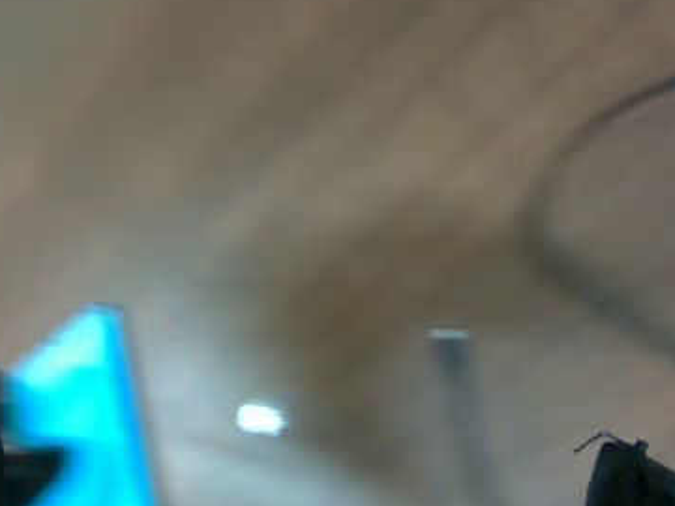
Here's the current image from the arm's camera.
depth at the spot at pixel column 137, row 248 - 0.536 m
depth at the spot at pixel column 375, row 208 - 0.441 m
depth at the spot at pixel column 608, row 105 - 0.378 m
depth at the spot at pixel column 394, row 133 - 0.436 m
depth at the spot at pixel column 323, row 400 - 0.455 m
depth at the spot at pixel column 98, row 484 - 0.236 m
